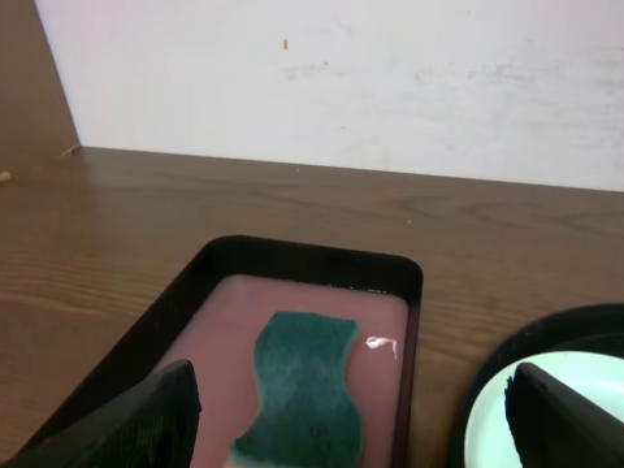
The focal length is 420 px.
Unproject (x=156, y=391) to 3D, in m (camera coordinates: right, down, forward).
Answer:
(-0.029, 0.029, 0.081)

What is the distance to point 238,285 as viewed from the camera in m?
0.389

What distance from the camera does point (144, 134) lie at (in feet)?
2.202

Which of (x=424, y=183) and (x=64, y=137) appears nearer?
(x=424, y=183)

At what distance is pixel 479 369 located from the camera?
11.69 inches

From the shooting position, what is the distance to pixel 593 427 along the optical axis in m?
0.060

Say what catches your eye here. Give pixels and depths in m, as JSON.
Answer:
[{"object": "pale wall", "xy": [455, 78], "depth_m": 0.515}, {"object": "sponge", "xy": [306, 391], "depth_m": 0.255}]

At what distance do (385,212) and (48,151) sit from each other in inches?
20.36

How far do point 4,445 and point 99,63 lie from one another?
20.79 inches

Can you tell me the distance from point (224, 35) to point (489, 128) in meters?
0.368

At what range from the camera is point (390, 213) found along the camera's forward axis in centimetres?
50.1

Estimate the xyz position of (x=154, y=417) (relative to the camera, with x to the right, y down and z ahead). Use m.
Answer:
(-0.029, 0.034, 0.080)

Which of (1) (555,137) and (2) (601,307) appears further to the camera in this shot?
(1) (555,137)

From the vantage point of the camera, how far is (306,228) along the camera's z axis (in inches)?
18.80

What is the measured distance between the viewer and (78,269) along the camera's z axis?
425mm

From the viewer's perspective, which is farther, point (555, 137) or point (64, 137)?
point (64, 137)

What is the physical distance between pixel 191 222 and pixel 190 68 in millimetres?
240

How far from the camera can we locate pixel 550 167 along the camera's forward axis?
54.2 cm
